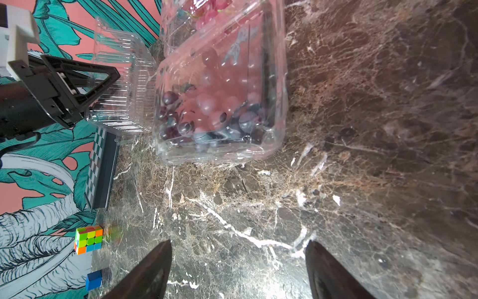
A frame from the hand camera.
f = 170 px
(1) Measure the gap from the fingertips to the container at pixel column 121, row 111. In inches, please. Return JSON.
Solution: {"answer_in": 11.3}
